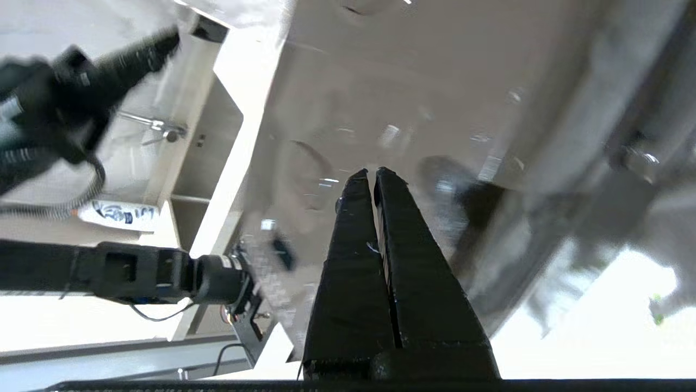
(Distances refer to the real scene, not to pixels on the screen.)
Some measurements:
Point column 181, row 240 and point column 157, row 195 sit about 0.26 meters from each other.
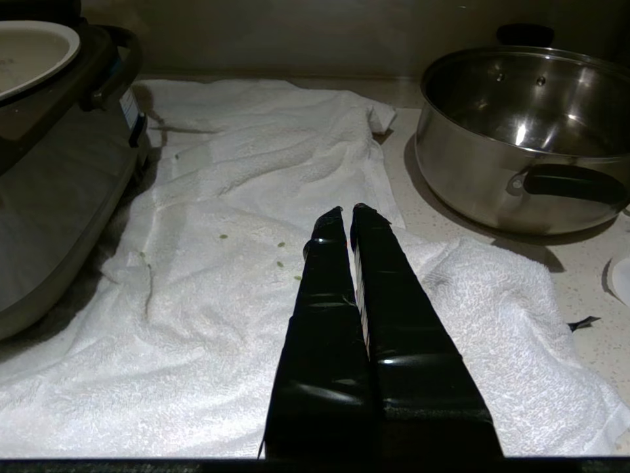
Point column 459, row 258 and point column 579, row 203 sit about 0.15 meters from each other.
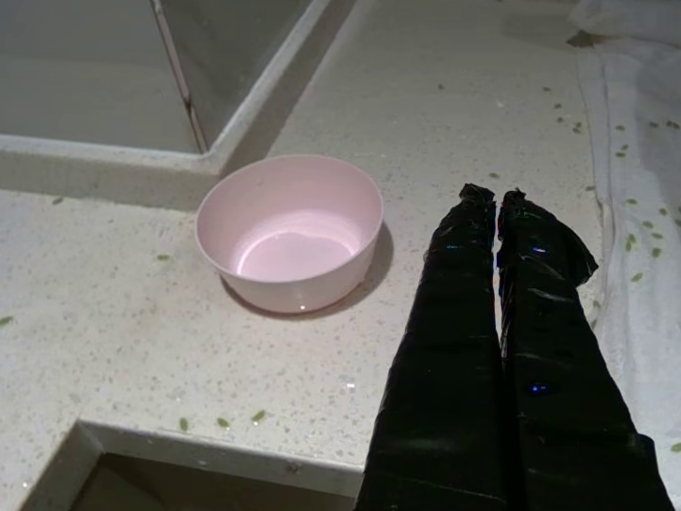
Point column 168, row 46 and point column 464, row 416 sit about 0.37 meters from each other.
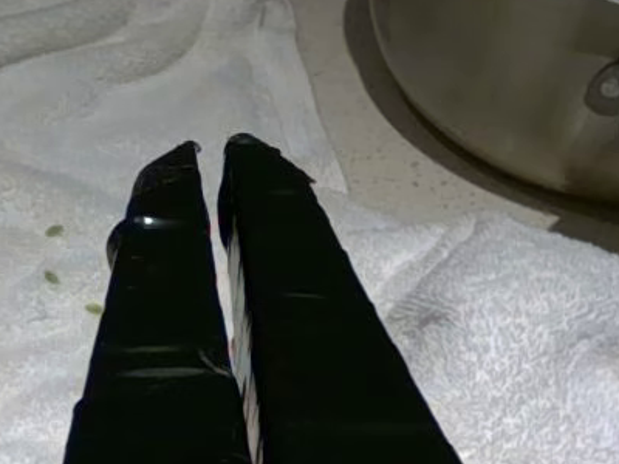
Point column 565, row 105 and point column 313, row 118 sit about 0.12 meters from each other.
